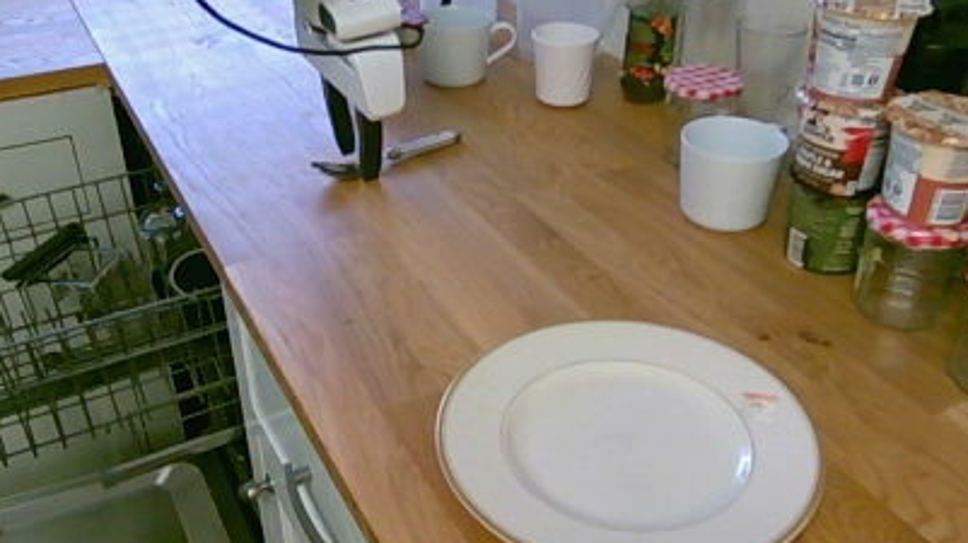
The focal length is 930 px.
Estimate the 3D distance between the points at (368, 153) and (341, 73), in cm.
8.5
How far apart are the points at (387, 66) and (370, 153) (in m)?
0.118
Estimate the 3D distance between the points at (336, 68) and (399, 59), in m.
0.089
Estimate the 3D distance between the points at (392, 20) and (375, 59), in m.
0.038
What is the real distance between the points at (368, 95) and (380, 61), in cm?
3.3
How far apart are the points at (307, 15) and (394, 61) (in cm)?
9.5
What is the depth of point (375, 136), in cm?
93.2
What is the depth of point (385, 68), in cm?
85.0
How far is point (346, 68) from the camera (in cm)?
88.5
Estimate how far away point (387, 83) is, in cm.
85.6
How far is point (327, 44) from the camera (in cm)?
92.5
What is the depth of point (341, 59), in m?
0.894
